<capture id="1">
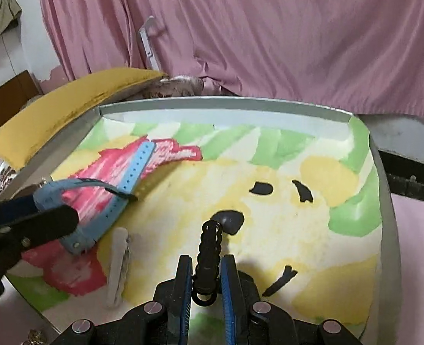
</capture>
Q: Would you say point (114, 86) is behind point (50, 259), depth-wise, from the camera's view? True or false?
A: true
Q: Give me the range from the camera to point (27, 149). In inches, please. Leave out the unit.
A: 16.1
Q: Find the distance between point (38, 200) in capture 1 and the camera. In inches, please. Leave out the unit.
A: 5.0
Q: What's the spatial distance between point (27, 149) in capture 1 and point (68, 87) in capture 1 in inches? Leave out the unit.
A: 12.8
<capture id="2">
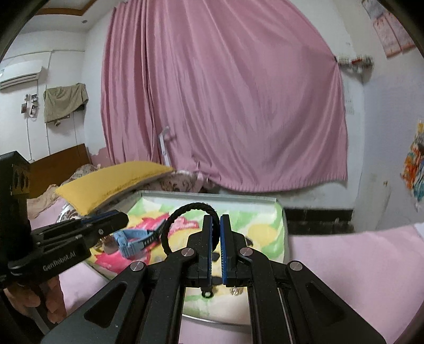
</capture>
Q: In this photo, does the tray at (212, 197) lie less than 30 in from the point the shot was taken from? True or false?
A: true
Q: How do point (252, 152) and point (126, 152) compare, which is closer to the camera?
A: point (252, 152)
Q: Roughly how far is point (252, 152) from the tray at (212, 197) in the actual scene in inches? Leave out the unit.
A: 37.5
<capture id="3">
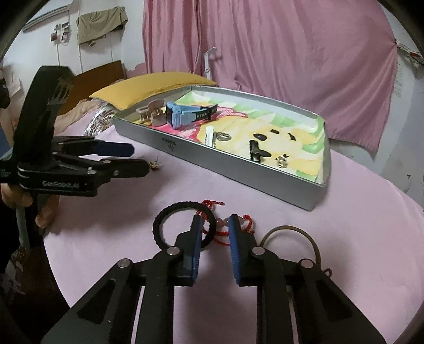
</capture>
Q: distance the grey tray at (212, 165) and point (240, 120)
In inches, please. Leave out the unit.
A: 6.0
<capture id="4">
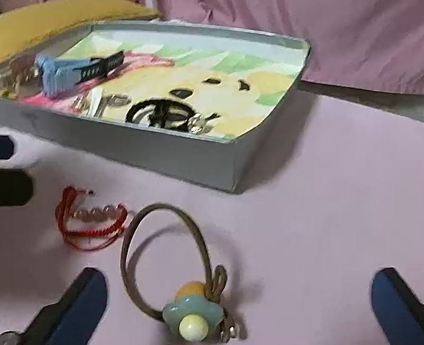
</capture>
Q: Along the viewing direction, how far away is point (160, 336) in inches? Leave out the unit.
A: 5.4
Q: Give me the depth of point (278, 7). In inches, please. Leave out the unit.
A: 48.0
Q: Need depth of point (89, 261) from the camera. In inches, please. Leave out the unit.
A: 6.6
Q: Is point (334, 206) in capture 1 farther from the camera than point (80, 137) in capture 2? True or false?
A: false
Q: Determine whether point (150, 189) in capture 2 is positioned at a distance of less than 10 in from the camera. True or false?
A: false
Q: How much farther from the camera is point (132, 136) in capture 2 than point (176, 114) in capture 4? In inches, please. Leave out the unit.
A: 51.0
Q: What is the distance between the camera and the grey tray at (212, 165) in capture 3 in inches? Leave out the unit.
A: 7.2
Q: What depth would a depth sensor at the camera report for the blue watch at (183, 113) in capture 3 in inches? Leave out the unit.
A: 9.5
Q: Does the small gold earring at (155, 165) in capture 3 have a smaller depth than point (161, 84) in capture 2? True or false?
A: true
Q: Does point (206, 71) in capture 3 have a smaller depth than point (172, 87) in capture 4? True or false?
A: false
